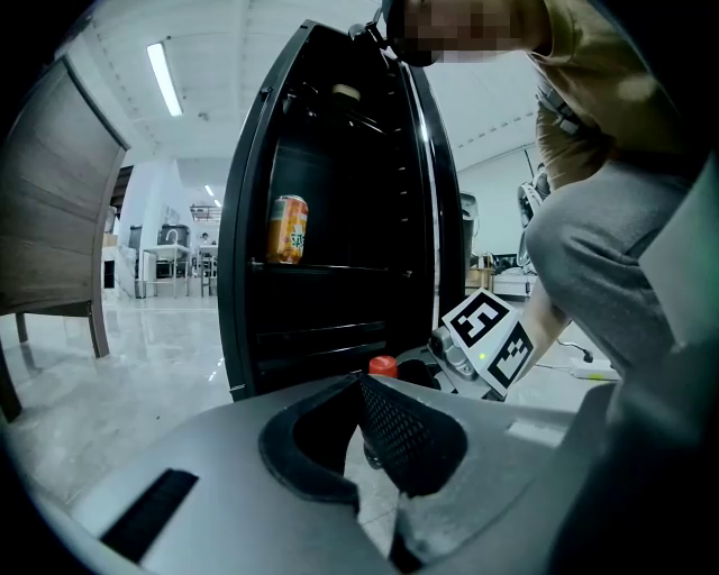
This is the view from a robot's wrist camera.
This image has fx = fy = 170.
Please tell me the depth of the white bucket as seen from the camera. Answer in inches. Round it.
not in frame
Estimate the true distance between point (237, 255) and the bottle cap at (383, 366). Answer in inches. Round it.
roughly 8in
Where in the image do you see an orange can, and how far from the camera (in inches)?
(287, 230), 10in
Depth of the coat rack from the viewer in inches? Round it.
no coat rack visible
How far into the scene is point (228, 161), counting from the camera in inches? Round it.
roughly 96in
